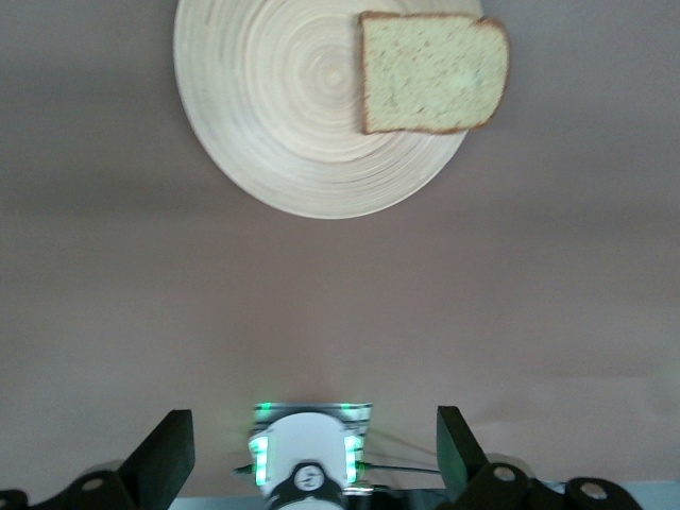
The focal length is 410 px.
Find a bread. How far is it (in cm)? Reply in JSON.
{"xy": [436, 68], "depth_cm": 39.9}
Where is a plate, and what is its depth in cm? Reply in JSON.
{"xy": [268, 69], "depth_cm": 41.6}
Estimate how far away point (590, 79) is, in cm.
46.1
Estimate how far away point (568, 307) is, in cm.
63.3
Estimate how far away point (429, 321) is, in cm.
61.6
